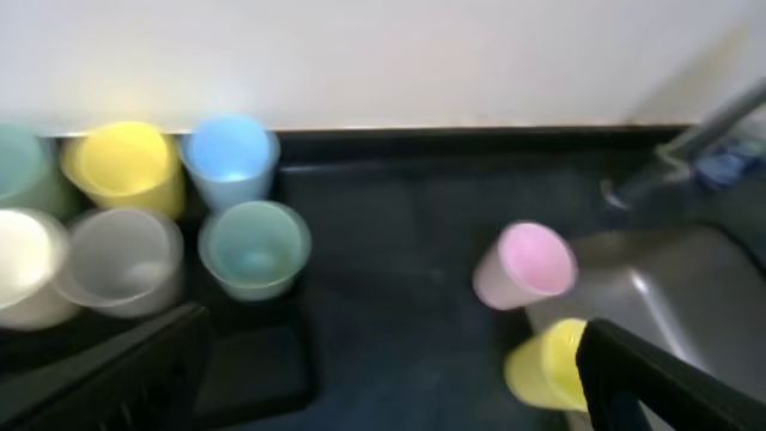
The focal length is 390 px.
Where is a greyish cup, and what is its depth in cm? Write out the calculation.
Pixel: (121, 256)
Opposite edges: (106, 314), (143, 211)
Span in the image = √((143 − 106)² + (314 − 211)²) = 109 px
Real span ≈ 7.5 cm
Distance from the camera = focal length × real span ÷ span in the image = 390 × 7.5 ÷ 109 = 26.8 cm
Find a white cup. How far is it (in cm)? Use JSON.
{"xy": [24, 263], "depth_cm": 25.6}
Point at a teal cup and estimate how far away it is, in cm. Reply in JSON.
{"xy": [254, 244], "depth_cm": 31.8}
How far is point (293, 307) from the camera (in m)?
0.366
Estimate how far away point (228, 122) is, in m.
0.347
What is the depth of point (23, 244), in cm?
25.9
